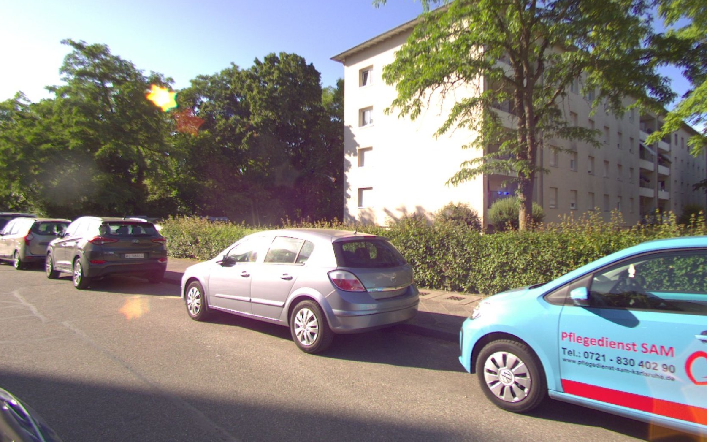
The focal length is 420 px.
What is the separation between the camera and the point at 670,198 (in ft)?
158

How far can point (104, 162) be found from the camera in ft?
96.4

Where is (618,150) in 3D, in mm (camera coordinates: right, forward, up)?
(23304, 36158, 5962)

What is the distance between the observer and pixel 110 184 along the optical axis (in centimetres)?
2771

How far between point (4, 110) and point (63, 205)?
1095 inches

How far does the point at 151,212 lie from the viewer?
34530 millimetres

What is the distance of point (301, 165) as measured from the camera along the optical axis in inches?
1597

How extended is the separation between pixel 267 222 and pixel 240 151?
234 inches

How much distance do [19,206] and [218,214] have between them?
1545cm

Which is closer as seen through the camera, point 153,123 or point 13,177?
point 13,177

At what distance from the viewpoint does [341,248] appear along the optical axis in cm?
513

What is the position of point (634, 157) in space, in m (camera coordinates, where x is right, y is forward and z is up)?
(26.64, 39.03, 5.81)

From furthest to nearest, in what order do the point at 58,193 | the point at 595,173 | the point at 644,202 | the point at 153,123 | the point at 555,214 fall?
the point at 644,202, the point at 595,173, the point at 153,123, the point at 555,214, the point at 58,193

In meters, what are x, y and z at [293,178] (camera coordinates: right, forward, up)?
(-5.11, 36.45, 3.59)

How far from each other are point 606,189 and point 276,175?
27725mm

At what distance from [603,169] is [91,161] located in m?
37.1

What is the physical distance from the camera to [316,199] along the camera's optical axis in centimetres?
3514

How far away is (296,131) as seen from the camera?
143 ft

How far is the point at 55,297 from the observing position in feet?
30.1

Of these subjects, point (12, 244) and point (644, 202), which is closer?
point (12, 244)

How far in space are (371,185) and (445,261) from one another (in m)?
20.5

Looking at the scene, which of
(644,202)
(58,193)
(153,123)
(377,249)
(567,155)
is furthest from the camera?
(644,202)

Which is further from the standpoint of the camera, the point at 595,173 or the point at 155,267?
the point at 595,173
